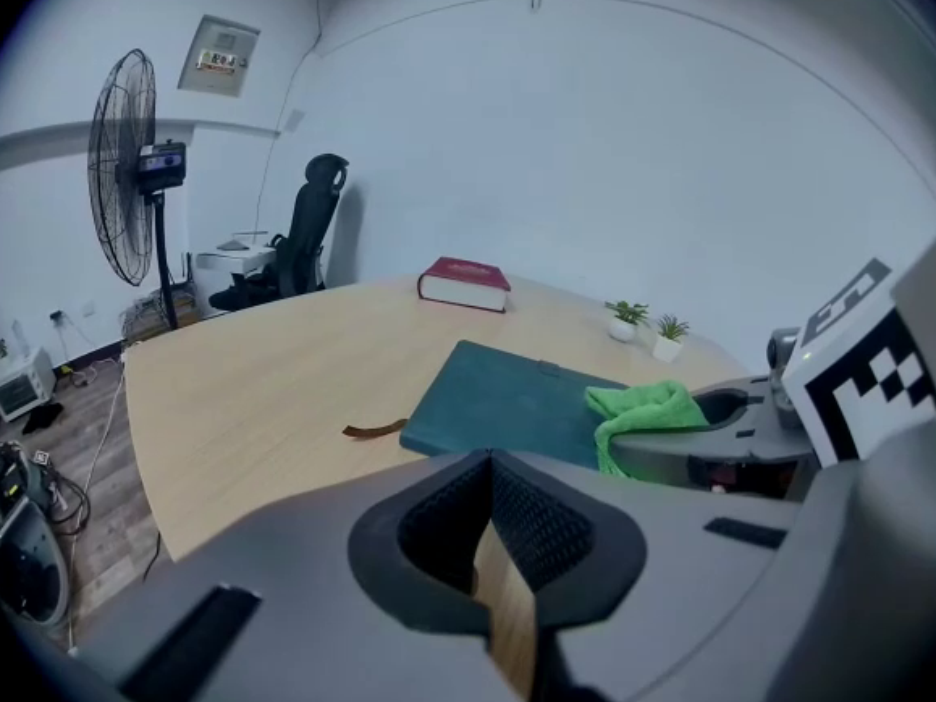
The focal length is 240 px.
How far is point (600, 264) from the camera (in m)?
0.870
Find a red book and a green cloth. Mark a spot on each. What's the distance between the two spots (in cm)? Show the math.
Red book: at (451, 280), depth: about 44.2 cm
Green cloth: at (666, 403), depth: about 13.4 cm
Gap across the image: about 22.7 cm
Depth gap = 44.2 - 13.4 = 30.8 cm
Straight-line distance = sqrt(gap across the image^2 + depth gap^2) = sqrt(22.7^2 + 30.8^2) = 38.3 cm
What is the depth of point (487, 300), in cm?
46.1
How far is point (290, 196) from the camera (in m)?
1.315
